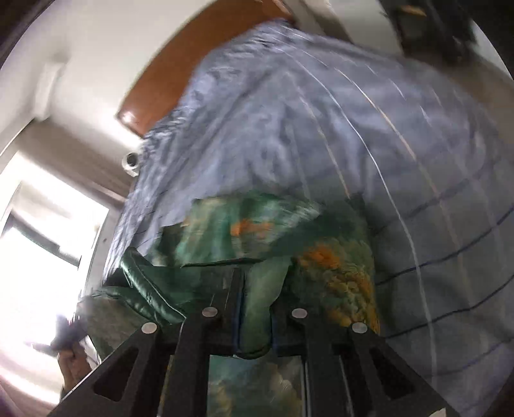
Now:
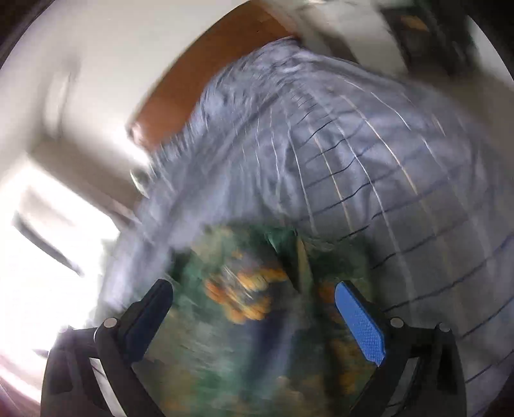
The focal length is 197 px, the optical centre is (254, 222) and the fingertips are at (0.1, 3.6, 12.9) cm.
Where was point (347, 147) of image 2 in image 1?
[342, 116]
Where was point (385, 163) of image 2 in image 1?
[382, 131]
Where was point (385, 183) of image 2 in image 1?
[383, 150]
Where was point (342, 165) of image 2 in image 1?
[337, 133]
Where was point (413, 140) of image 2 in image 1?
[411, 109]
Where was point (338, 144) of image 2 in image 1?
[333, 114]
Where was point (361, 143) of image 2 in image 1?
[356, 112]
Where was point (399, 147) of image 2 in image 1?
[396, 116]
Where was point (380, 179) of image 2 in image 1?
[377, 146]
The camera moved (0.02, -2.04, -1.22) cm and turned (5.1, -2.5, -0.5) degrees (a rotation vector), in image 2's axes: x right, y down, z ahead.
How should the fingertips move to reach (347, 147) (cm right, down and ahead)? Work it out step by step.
In image 1: (342, 116)
Lens distortion: too large to triangulate
Estimated depth ≈ 25.2 cm
Right of the camera ≈ 13.8 cm
Down from the camera ≈ -11.1 cm
Offset = (right, down, depth) - fingertips = (13.8, -11.1, 25.2) - (0.1, 3.6, 12.9) = (13.7, -14.7, 12.3) cm
If I closed now, would that point be between the fingertips? no
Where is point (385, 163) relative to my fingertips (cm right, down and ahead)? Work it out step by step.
In image 1: (382, 131)
Lens distortion: too large to triangulate
Estimated depth ≈ 19.5 cm
Right of the camera ≈ 16.2 cm
Down from the camera ≈ -7.2 cm
Offset = (right, down, depth) - fingertips = (16.2, -7.2, 19.5) - (0.1, 3.6, 12.9) = (16.1, -10.8, 6.6) cm
If I closed now, would that point be between the fingertips? no
